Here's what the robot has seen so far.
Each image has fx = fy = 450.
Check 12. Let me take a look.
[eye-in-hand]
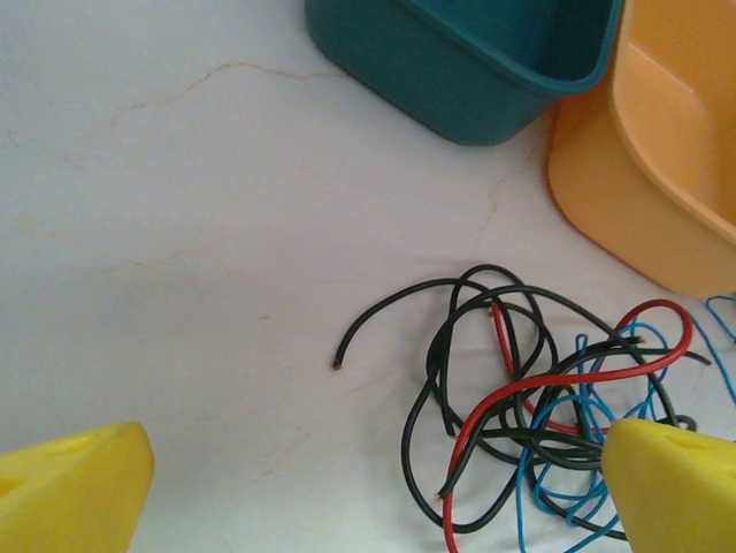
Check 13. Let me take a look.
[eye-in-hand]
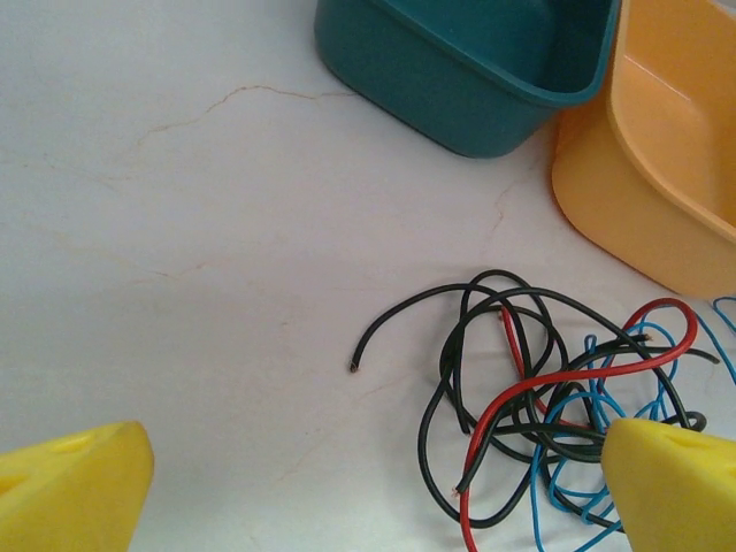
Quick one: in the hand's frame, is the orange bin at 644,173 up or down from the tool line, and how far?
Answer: up: 22mm
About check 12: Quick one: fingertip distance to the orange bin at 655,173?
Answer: roughly 194mm
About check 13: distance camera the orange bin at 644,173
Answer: roughly 218mm
